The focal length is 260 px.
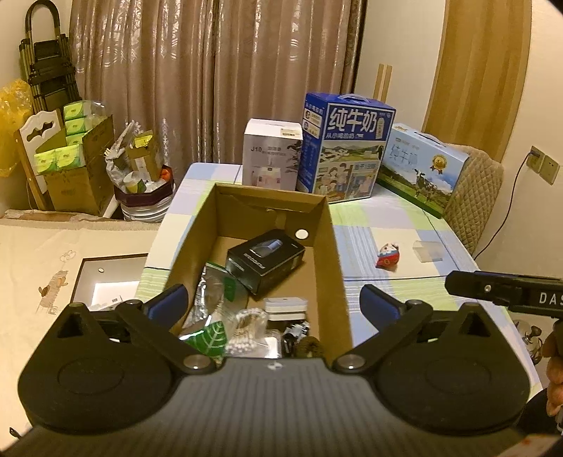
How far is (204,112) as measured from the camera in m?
1.460

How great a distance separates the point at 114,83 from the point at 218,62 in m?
0.717

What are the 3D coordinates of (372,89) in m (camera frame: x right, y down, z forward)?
(0.497, -0.682, 1.153)

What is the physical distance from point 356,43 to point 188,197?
1.339 metres

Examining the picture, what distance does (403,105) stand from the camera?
35.07 inches

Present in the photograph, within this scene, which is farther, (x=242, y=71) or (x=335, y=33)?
(x=242, y=71)

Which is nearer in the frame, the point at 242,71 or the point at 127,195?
the point at 127,195

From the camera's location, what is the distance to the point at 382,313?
10.7 centimetres

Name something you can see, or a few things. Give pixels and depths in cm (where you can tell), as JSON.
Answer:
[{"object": "silver pouch", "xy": [210, 298], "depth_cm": 38.1}, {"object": "small red figurine", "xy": [388, 256], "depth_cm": 50.6}, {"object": "bin", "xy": [144, 196], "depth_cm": 106.7}, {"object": "clear plastic case", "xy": [427, 250]}, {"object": "open cardboard box", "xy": [327, 246]}, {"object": "black product box", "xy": [265, 262], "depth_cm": 42.8}]

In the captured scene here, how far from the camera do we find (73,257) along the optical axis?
768mm

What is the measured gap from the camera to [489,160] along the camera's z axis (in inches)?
30.92

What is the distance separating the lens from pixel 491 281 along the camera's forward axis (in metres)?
0.133

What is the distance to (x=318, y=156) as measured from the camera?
1.942 feet

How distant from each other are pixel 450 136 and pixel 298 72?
965 mm

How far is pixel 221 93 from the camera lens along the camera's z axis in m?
1.411

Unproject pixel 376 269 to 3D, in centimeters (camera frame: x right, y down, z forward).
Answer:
(21.5, 10.0, 52.3)

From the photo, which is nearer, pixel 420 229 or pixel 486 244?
pixel 420 229

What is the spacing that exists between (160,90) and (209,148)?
1.688 feet
